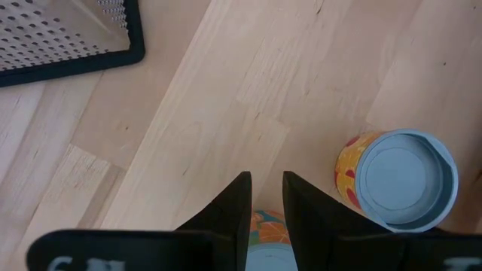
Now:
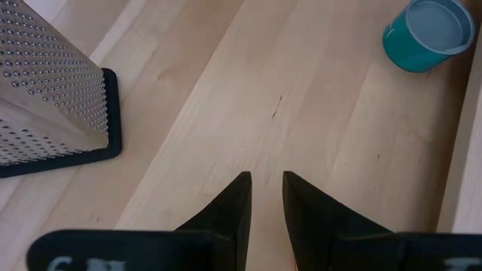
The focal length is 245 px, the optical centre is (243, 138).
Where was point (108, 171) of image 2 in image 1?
[132, 77]
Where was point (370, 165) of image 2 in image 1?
[432, 76]
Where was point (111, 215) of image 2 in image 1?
[140, 124]
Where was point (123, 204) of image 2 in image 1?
[151, 112]
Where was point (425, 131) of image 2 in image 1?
out of view
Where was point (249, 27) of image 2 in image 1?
out of view
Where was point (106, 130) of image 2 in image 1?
[125, 26]
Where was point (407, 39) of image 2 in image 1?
out of view
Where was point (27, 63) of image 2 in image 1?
out of view
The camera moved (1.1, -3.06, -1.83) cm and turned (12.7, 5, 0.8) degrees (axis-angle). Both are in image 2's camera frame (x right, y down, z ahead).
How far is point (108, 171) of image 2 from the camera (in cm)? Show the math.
In image 1: (132, 77)
Lens distortion: small
Without the rotation = (132, 77) rotated by (-12.7, -5, -0.8) degrees = (108, 133)
Disparity in y = 133 − 171 = -38 px
Pixels from centre = 133 − 138 = -5 px
Depth = (focal length × move down − pixels from centre × move ahead) / disparity = (245 × (-3.06) − (-5) × (-1.83)) / (-38) = (-749.7 − 9.15) / (-38) = -758.85 / (-38) = 20.0 cm
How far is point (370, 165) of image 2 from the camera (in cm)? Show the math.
In image 1: (432, 76)
Lens distortion: small
Without the rotation = (432, 76) rotated by (-12.7, -5, -0.8) degrees = (395, 131)
Disparity in y = 131 − 165 = -34 px
Pixels from centre = 131 − 138 = -7 px
Depth = (focal length × move down − pixels from centre × move ahead) / disparity = (245 × (-3.06) − (-7) × (-1.83)) / (-34) = (-749.7 − 12.81) / (-34) = -762.51 / (-34) = 22.4 cm
